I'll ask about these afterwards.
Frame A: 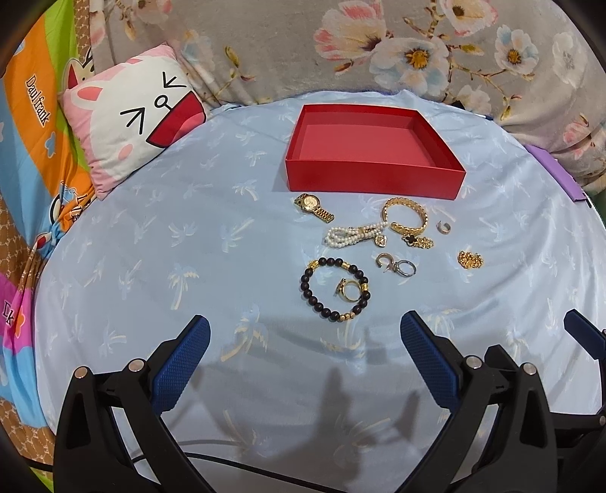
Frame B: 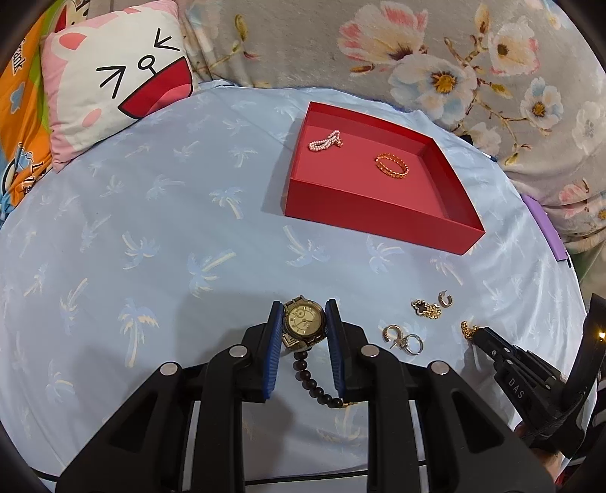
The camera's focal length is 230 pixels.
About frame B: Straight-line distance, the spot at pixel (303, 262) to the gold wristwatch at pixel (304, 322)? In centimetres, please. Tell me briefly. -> Best guess: 10.3 centimetres.
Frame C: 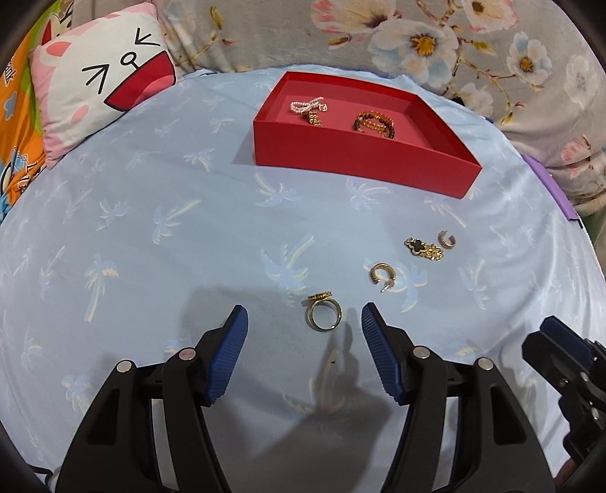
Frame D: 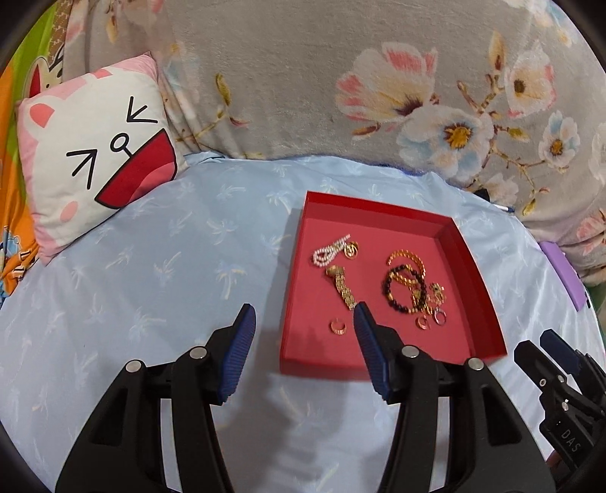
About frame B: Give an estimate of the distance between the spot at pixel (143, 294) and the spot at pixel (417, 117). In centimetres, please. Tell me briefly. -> ~60.1 centimetres
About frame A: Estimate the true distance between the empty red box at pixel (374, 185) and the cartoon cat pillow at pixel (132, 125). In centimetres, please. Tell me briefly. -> 51.0 centimetres or so.
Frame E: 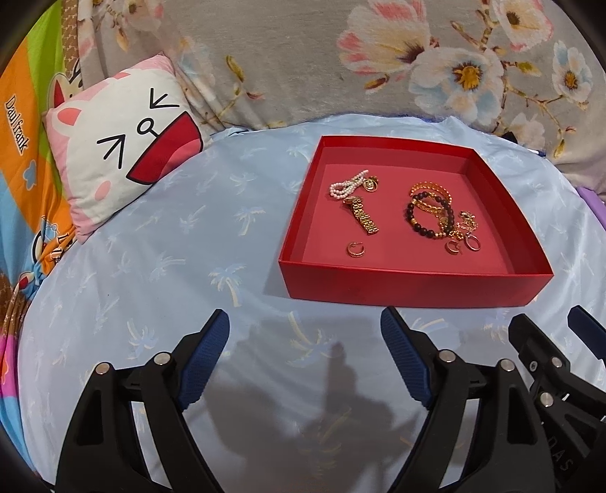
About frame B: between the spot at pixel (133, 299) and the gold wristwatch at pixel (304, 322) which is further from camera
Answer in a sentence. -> I'd go with the spot at pixel (133, 299).
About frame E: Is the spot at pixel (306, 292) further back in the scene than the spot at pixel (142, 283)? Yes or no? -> no
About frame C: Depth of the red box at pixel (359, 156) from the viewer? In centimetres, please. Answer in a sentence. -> The red box at pixel (359, 156) sits about 20.1 centimetres away.
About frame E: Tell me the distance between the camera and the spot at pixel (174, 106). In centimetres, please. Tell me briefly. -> 36.8 centimetres.
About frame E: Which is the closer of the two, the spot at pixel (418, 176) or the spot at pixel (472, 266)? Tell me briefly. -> The spot at pixel (472, 266), it seems.
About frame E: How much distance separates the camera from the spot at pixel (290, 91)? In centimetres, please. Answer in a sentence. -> I'd estimate 41.1 centimetres.
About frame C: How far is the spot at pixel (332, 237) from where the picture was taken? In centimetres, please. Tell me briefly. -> Close to 17.2 centimetres.
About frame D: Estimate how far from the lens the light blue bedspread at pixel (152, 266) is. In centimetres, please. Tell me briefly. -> Somewhere near 26.0 centimetres.
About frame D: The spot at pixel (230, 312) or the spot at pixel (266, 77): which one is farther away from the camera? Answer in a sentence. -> That would be the spot at pixel (266, 77).
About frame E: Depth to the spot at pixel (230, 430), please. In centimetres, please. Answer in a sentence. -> Its depth is about 11.8 centimetres.
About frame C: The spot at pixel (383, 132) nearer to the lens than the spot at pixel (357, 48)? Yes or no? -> yes
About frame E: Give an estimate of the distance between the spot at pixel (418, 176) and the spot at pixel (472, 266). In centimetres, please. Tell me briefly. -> approx 16.3 centimetres
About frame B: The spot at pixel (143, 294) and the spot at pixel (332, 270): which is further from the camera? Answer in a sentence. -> The farther one is the spot at pixel (332, 270).
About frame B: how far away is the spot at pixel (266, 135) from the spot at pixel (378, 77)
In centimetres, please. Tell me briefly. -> Estimated: 32.8 centimetres.
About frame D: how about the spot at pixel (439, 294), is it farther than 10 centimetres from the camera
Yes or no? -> yes
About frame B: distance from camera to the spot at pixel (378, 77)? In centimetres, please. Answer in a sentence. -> The spot at pixel (378, 77) sits about 41.5 centimetres away.
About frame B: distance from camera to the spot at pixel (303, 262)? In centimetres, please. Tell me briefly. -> About 21.1 centimetres from the camera.
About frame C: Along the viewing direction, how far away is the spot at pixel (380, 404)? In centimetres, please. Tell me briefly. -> About 10.3 centimetres from the camera.
